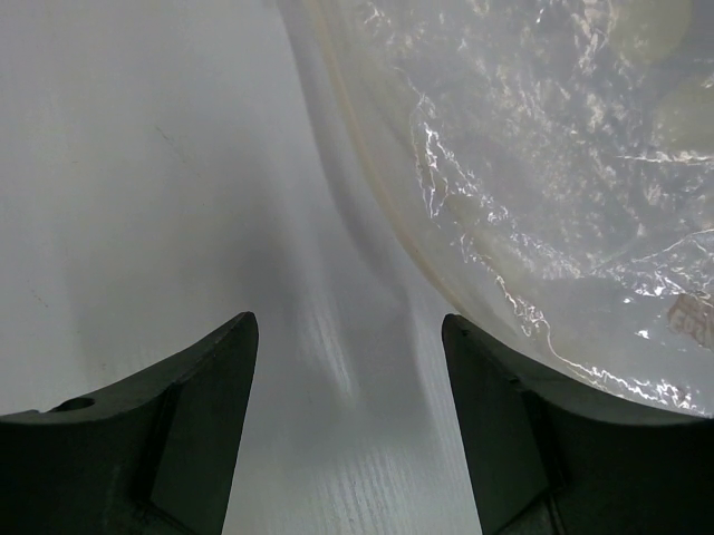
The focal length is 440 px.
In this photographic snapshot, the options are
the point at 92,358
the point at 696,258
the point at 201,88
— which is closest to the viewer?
the point at 92,358

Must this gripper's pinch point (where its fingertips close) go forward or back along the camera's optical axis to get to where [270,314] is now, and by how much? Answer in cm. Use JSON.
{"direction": "forward", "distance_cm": 2.5}

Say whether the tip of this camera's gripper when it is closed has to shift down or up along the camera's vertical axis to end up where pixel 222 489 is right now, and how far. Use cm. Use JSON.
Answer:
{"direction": "down", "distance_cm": 3.7}

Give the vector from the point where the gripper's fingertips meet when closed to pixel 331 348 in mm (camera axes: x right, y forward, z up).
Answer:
(-9, 28, -12)

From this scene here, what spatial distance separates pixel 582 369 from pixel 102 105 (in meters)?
0.234

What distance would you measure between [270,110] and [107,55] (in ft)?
0.225

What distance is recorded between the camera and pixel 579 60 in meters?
0.217

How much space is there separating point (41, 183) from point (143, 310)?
0.062 metres

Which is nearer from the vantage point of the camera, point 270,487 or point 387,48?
point 270,487

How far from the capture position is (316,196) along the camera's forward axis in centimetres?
18.4

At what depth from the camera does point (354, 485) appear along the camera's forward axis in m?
0.171

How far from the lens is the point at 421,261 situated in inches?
7.44

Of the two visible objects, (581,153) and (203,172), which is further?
(581,153)

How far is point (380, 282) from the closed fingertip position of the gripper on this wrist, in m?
0.040

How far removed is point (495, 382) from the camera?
3.84 inches

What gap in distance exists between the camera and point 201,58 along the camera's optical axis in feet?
0.600

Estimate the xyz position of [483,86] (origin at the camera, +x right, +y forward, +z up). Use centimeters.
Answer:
(6.0, 20.7, 8.9)

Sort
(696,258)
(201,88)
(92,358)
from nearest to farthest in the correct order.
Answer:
(92,358) < (201,88) < (696,258)

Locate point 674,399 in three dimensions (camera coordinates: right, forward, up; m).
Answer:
(0.148, 0.201, -0.060)

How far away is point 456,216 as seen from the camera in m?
0.195

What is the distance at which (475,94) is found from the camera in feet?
0.676

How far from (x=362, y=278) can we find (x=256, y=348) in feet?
0.184

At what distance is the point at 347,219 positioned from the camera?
18.5cm

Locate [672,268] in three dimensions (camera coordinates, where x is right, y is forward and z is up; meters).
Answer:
(0.154, 0.211, 0.002)

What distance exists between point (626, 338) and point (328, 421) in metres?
0.143

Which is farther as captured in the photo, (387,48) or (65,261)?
(387,48)

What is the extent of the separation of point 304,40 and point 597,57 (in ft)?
0.488
